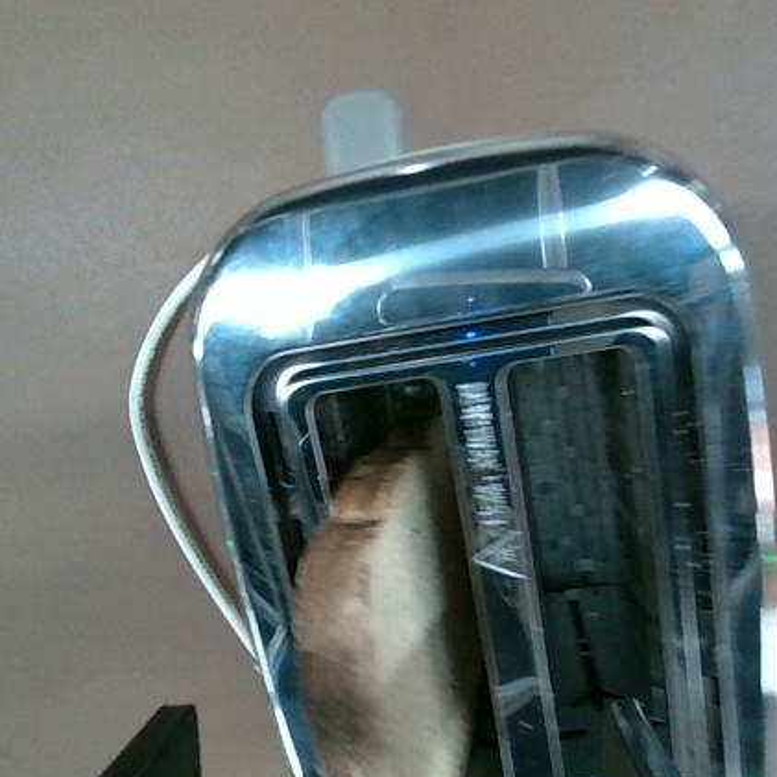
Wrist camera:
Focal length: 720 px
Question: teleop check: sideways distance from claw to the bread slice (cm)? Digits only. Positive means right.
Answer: -0.4

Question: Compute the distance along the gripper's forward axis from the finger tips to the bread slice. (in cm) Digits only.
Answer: 1.2

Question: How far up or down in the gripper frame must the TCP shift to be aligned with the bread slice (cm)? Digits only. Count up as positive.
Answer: 1.6

